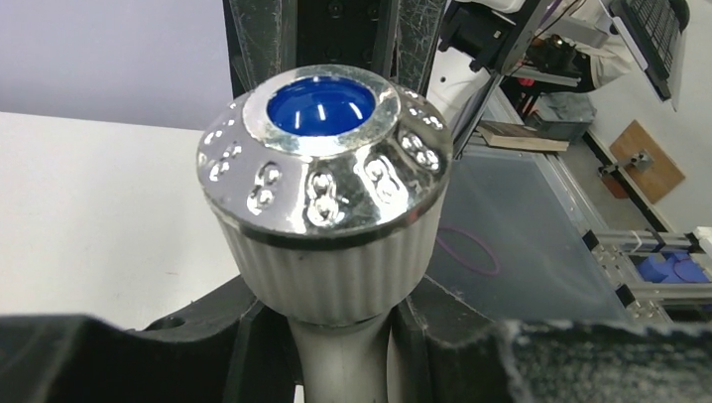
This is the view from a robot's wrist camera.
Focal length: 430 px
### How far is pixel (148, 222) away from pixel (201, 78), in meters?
0.278 meters

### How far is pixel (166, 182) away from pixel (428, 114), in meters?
0.665 meters

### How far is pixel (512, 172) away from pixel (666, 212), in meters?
1.877 meters

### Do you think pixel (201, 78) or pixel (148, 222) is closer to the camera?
pixel (148, 222)

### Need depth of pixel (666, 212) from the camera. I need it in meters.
2.251 meters

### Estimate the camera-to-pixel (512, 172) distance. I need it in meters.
0.915 meters

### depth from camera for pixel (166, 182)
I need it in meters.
0.666 meters

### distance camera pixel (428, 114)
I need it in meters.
0.077 meters

